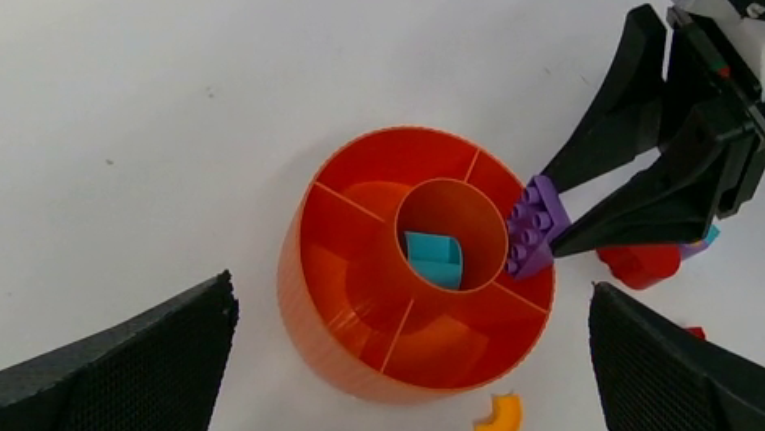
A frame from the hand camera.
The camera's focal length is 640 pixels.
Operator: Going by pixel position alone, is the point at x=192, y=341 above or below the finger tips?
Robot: below
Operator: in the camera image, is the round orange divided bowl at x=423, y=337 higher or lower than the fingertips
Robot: lower
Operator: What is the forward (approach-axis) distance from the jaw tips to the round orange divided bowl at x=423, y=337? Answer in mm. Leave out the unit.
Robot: 113
